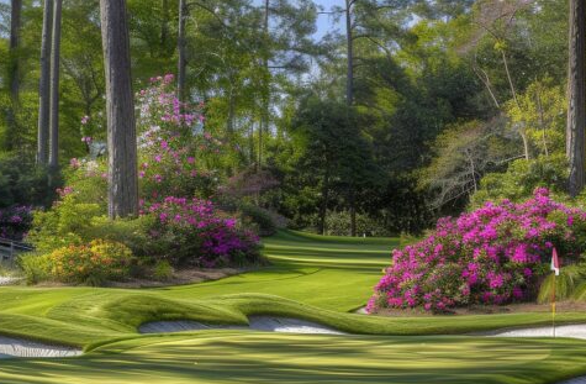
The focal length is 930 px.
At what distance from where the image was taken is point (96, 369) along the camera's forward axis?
33.4ft

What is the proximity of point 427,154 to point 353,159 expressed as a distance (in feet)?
13.5

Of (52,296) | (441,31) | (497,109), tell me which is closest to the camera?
(52,296)

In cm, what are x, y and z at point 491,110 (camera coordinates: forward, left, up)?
(5150, -1070, 438)

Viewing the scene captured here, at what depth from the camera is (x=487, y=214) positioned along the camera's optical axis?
783 inches

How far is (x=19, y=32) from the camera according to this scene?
163 ft

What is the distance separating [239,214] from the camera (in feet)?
97.3

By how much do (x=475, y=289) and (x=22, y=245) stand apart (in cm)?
1593

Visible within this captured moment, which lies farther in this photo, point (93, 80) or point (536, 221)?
point (93, 80)

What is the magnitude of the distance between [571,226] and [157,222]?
34.1 feet

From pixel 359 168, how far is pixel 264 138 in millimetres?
11438

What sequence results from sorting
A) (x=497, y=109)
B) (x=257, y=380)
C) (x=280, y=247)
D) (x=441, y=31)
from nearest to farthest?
(x=257, y=380)
(x=280, y=247)
(x=497, y=109)
(x=441, y=31)

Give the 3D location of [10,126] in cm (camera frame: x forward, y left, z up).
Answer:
(4661, 1438, 335)

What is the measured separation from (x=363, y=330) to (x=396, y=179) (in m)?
37.9

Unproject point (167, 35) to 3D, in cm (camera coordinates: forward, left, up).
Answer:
(5326, 722, 897)

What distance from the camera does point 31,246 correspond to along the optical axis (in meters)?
29.6

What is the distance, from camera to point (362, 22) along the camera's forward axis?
2310 inches

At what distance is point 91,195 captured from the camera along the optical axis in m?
26.1

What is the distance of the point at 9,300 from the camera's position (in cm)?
1723

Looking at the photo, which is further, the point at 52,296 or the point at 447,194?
the point at 447,194

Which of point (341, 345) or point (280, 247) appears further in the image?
point (280, 247)

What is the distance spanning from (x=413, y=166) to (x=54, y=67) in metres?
24.2

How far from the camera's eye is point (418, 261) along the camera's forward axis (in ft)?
65.0
